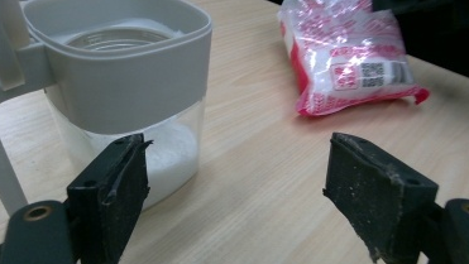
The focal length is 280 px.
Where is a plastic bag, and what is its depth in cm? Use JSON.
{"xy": [341, 38], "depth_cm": 26.8}
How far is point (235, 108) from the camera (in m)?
0.256
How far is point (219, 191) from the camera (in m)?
0.183
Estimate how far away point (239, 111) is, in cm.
25.2
